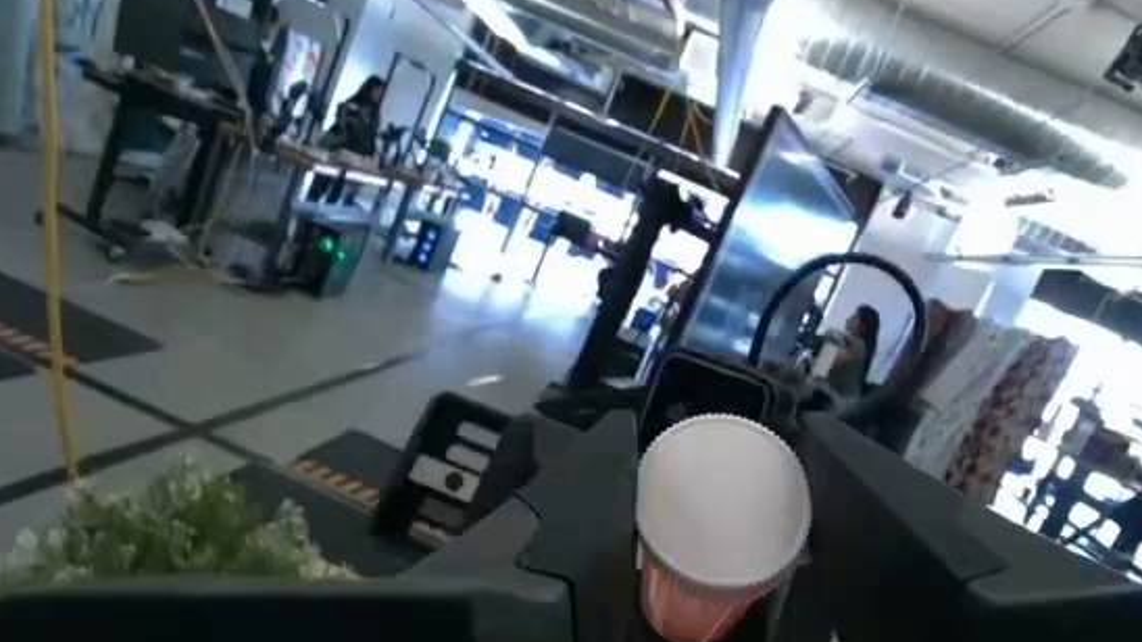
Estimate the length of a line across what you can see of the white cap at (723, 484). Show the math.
Real size ≈ 2.4 cm
Edge pixels: (723, 415), (723, 586)
Apparent size = 586 - 415 = 171 px
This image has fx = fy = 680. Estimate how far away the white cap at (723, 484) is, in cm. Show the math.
Distance from the camera = focal length · real size / apparent size = 680 · 2.4 / 171 = 9.5 cm
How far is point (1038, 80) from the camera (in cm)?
339.5
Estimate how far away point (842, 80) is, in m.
3.667
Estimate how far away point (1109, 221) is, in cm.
428.2
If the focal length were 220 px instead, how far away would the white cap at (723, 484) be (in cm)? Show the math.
Distance from the camera = focal length · real size / apparent size = 220 · 2.4 / 171 = 3.1 cm
